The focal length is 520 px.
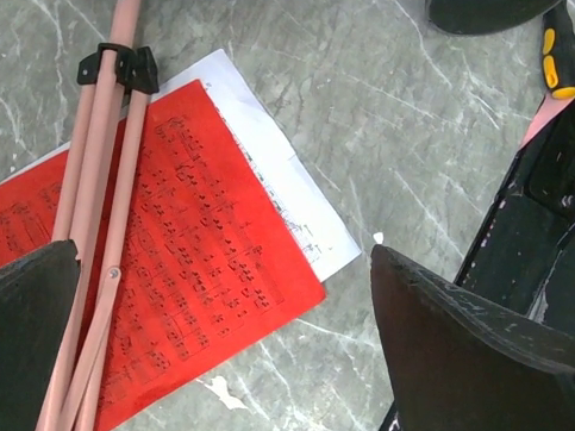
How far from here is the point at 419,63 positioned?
45.9cm

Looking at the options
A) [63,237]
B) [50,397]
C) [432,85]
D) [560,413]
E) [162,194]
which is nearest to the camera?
[560,413]

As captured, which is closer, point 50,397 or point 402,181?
point 50,397

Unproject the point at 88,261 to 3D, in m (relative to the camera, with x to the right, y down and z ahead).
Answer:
(-0.146, 0.034, 0.367)

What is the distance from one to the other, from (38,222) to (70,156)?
0.196 ft

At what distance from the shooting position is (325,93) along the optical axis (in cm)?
44.3

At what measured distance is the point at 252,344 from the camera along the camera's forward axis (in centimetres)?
41.4

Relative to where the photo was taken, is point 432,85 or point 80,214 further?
point 432,85

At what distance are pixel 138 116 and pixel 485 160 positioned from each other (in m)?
0.30

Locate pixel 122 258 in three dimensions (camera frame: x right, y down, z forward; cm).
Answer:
(-13.3, 3.5, 40.3)

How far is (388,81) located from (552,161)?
0.511 ft

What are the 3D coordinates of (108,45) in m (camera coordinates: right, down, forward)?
(-0.133, -0.126, 0.366)

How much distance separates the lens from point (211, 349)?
15.94 inches

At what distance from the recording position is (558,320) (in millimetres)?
449

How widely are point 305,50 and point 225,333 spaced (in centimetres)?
24.8

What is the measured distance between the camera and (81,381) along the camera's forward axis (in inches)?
14.07

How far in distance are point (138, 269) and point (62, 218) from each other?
7.1 cm

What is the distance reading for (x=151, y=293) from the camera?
40.4 centimetres

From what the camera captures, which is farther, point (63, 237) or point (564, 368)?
point (63, 237)

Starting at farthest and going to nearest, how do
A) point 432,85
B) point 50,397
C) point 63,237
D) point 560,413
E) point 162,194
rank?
point 432,85
point 162,194
point 63,237
point 50,397
point 560,413

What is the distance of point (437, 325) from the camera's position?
0.10 metres

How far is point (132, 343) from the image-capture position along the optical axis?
15.63 inches

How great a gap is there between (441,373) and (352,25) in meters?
0.41
